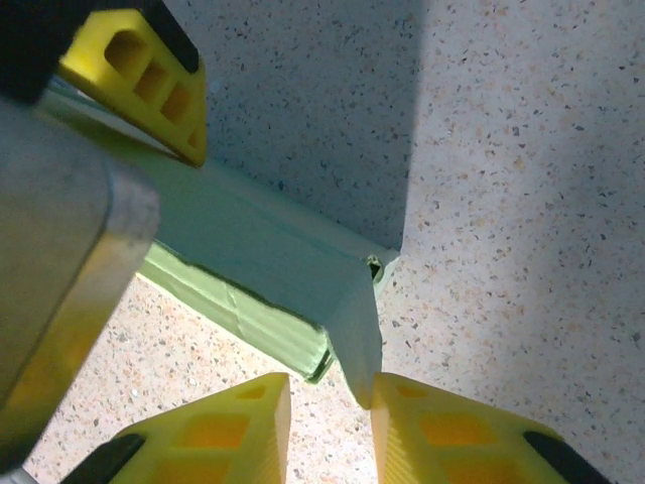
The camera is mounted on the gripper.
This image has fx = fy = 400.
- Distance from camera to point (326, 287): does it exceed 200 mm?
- no
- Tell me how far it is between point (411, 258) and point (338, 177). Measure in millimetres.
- 58 mm
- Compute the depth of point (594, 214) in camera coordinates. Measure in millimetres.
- 186 mm
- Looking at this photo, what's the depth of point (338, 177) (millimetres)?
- 213 mm
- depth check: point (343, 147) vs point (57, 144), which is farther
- point (343, 147)
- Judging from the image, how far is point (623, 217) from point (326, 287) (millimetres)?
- 167 mm
